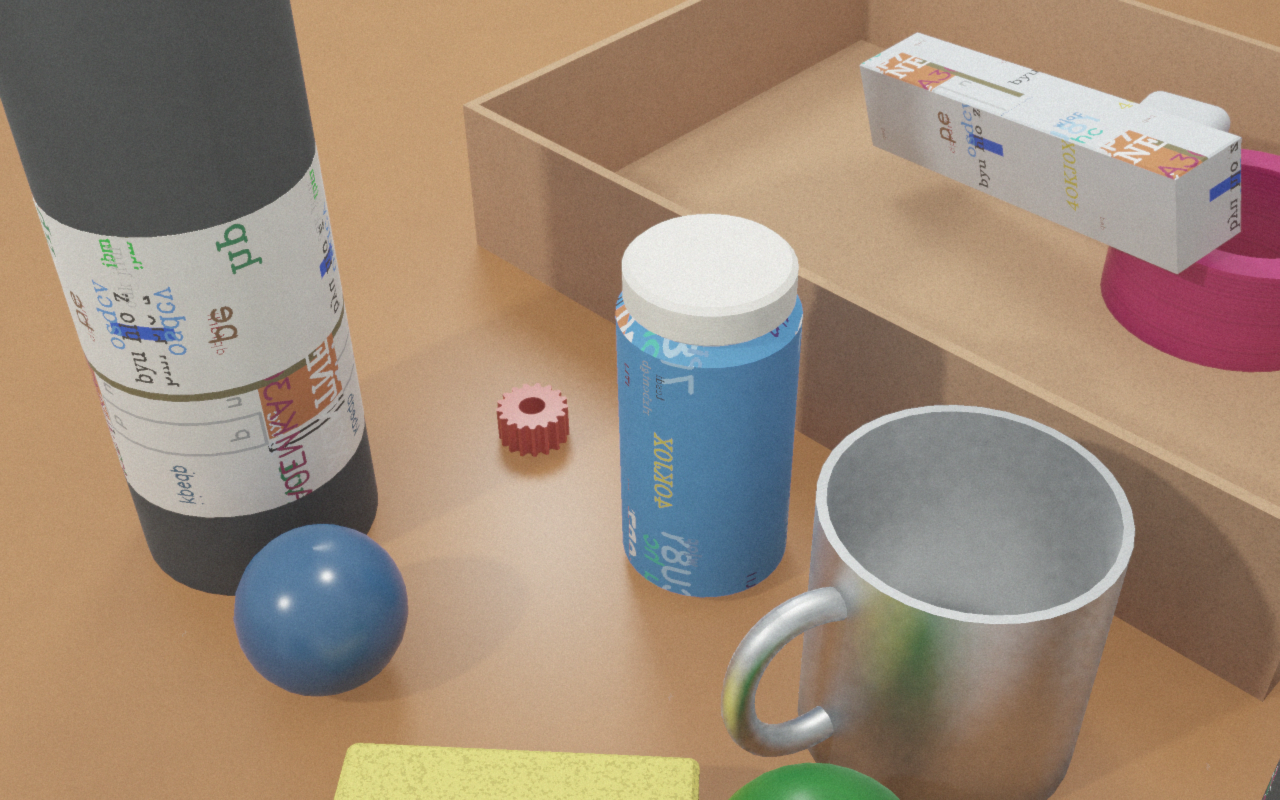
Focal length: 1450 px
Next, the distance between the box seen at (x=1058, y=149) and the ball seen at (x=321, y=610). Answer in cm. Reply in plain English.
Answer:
That's roughly 35.2 centimeters.
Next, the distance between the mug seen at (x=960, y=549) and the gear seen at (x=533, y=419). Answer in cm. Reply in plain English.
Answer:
That's roughly 17.9 centimeters.
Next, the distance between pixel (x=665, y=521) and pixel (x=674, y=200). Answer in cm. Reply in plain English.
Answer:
That's roughly 26.7 centimeters.
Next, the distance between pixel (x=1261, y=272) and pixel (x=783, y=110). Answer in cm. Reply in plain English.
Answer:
That's roughly 28.9 centimeters.
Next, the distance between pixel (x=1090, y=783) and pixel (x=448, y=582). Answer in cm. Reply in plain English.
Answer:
That's roughly 23.1 centimeters.
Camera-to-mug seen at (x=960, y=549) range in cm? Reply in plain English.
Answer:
Close to 48.8 centimeters.
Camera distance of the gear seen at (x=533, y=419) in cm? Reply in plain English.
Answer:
Its depth is about 57.6 centimeters.
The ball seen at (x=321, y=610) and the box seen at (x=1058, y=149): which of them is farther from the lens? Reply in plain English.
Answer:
The box.
